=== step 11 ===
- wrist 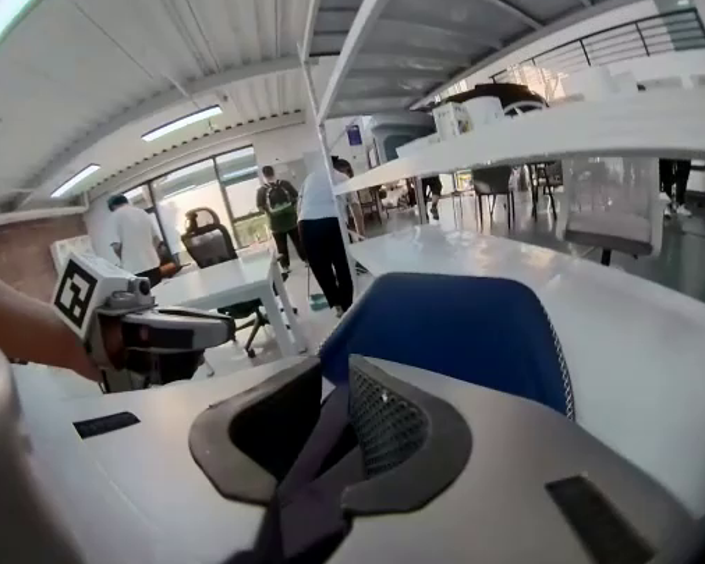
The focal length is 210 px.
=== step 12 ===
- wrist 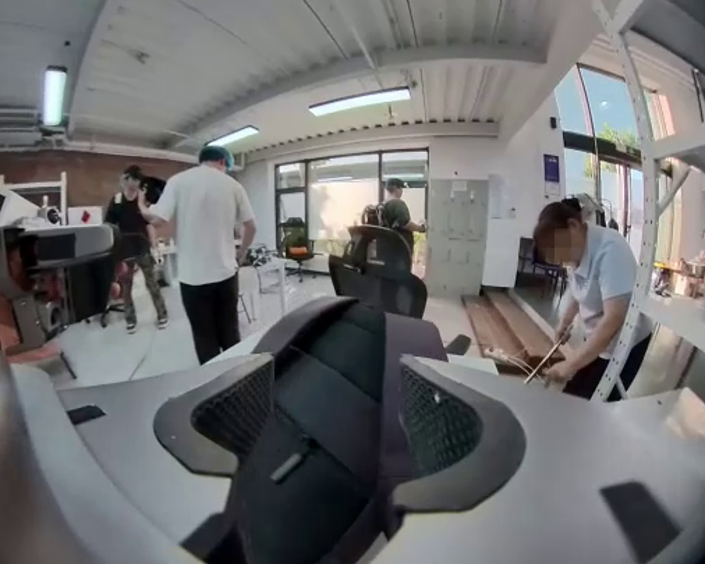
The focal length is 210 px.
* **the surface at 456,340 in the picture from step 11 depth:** 29.7 cm
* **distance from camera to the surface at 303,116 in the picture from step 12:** 281.2 cm
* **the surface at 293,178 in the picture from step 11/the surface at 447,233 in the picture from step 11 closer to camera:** the surface at 447,233 in the picture from step 11
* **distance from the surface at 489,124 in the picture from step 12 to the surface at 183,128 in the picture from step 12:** 540.7 cm
